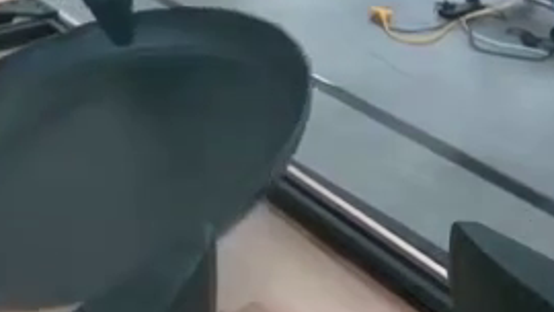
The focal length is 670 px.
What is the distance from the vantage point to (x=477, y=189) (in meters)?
2.080

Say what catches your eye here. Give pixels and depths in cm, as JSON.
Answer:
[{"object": "plate", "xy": [95, 179], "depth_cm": 38.5}]

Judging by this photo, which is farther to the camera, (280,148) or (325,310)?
(325,310)

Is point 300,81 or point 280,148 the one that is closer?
point 280,148

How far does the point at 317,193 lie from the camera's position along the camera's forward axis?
485 mm

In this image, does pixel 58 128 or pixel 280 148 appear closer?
pixel 280 148

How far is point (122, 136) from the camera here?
1.344 ft

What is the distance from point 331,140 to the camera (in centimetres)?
227.2

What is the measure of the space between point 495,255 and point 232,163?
277mm

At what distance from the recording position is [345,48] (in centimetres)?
290.3

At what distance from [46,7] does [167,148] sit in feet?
1.417

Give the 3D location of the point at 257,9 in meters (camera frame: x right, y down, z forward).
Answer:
(-0.095, -0.710, 3.206)

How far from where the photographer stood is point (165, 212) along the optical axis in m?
0.352

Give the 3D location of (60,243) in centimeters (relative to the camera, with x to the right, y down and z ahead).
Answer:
(-11.3, 4.5, 34.8)

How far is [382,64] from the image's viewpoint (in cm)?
278.5

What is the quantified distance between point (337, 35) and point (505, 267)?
2.979m

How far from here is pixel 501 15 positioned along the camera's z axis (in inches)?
129.51

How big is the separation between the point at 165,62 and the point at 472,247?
371 millimetres
